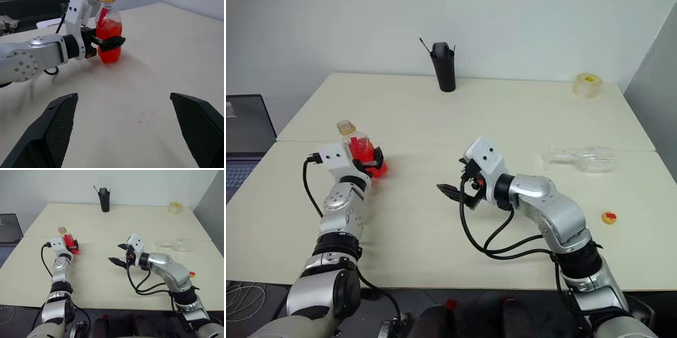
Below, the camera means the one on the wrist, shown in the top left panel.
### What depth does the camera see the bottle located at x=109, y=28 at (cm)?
29.8 cm

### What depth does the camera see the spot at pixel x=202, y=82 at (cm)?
30.6 cm

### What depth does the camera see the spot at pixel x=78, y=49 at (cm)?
28.4 cm

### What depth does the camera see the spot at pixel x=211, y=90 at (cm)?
28.7 cm

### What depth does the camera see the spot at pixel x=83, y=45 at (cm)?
28.2 cm

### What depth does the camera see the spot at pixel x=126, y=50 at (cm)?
41.6 cm

